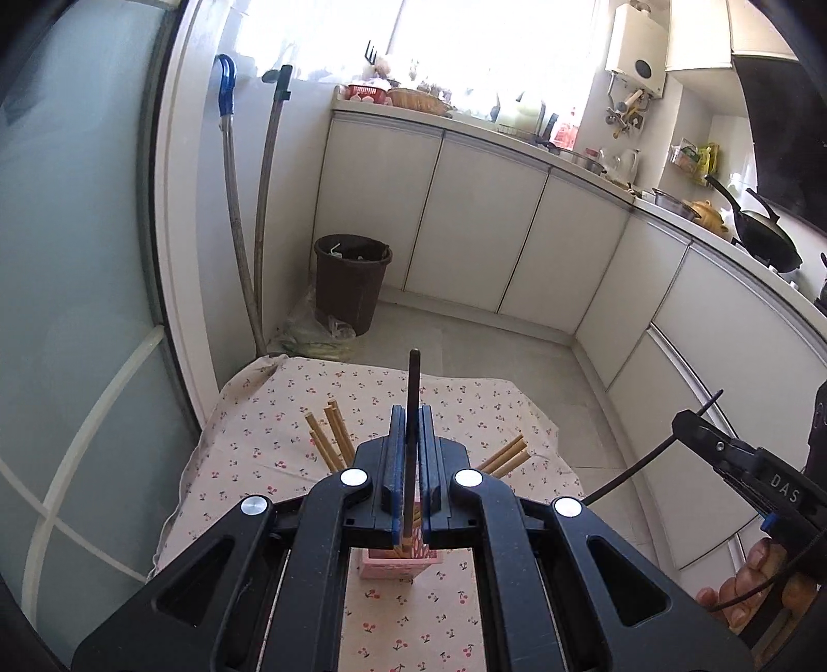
Determine the physical width of the dark bin. [millimetres] Answer in JSON.
Answer: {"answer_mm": 213}
Say how far the cherry-print cloth at (492, 409) is from the dark bin at (349, 280). [millimetres] Answer in JSON.
Answer: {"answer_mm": 600}
How do the dark bin and the cherry-print cloth compare, which is closer to the camera? Answer in JSON.
Answer: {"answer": "cherry-print cloth"}
